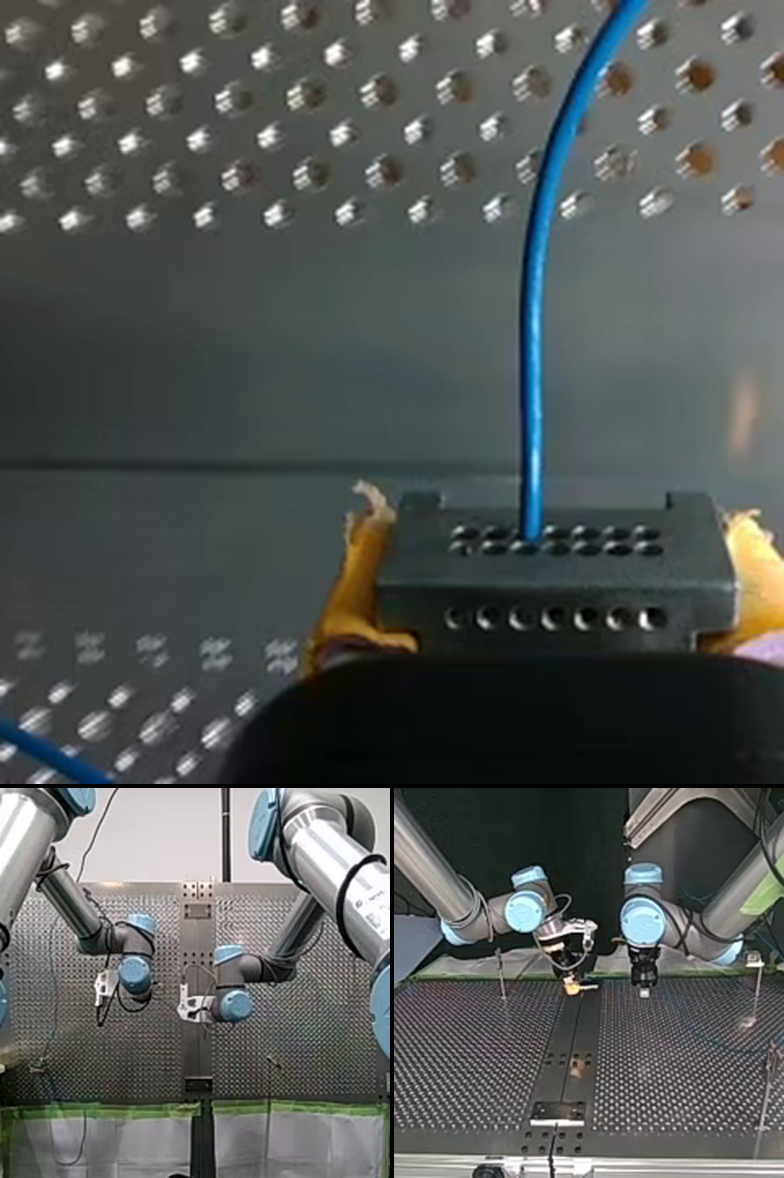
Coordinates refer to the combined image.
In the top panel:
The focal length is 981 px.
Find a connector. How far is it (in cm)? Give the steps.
Location: (560, 595)
Endpoints: (380, 573), (733, 573)
Size in the image = 733 - 380 = 353 px
True size ≈ 4.0 cm
Depth = focal length · true size / size in the image = 981 · 4.0 / 353 = 11.1 cm
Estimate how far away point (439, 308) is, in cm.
25.8
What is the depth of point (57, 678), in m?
0.295
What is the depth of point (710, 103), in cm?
23.9
